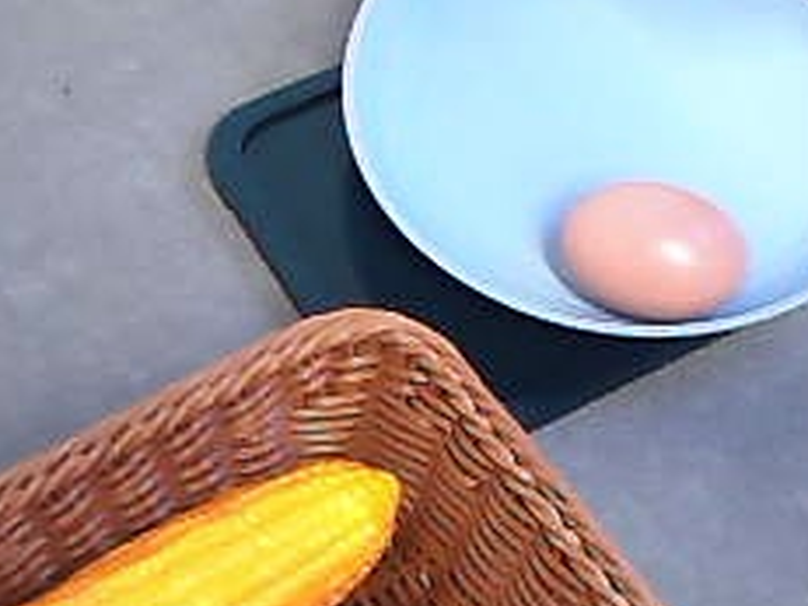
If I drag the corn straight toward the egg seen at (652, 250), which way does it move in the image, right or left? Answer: Right.
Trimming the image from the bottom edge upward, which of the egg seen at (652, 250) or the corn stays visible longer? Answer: The egg.
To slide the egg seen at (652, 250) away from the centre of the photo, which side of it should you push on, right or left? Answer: Left.
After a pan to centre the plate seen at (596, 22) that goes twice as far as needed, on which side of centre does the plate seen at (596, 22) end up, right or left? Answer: Left.
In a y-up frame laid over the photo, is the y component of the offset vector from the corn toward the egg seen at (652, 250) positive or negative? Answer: Positive.
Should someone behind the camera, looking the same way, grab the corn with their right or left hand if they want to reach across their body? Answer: Right.
